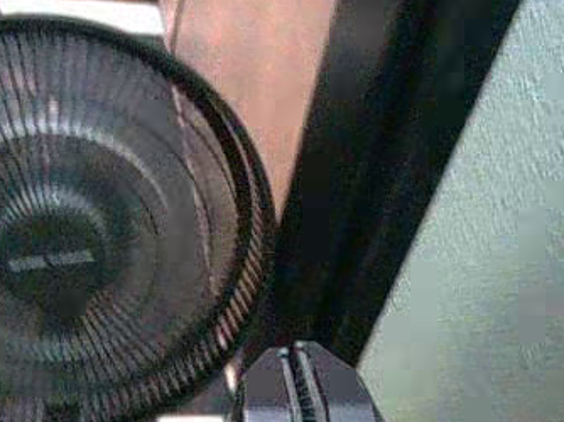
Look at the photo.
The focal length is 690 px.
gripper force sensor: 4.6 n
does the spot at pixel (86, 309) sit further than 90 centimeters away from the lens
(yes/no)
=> no
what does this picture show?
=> it shows a round black fan with a wire grille beside a dark strip and a pale textured surface.
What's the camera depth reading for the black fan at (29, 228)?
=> 48.2 centimeters
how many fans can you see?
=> just one
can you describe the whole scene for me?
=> a round black fan fills the left side, with a reddish-brown surface behind it. a wide dark band runs diagonally next to it, and a pale greenish textured surface is on the right. part of the gripper pokes in at the bottom.
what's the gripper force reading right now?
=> the gripper force is reading 4.6 n.
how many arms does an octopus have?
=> eight arms
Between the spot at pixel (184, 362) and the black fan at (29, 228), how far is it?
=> 15.8 centimeters
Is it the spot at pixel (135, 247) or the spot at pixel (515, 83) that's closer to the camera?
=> the spot at pixel (515, 83)
